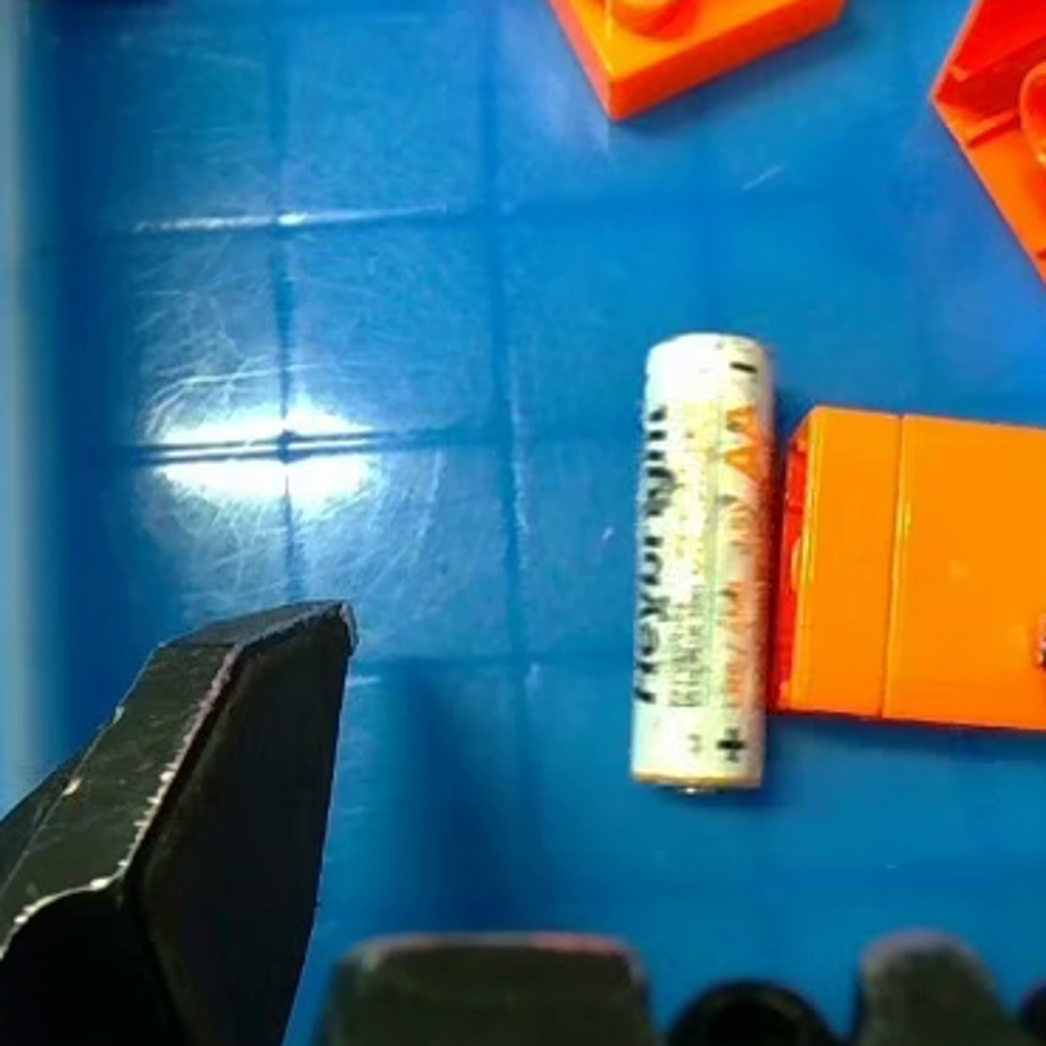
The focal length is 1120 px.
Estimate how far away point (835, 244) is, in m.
0.125
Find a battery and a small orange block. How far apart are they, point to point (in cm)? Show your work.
Battery: at (705, 453), depth ≈ 11.0 cm
Small orange block: at (662, 18), depth ≈ 11.8 cm
Gap across the image ≈ 4.8 cm
Depth gap = 11.8 − 11.0 = 0.8 cm
Straight-line distance = √(gap across the image² + depth gap²) = √(4.8² + 0.8²) = 4.9 cm
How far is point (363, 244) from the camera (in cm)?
12.4
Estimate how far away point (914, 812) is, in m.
0.116
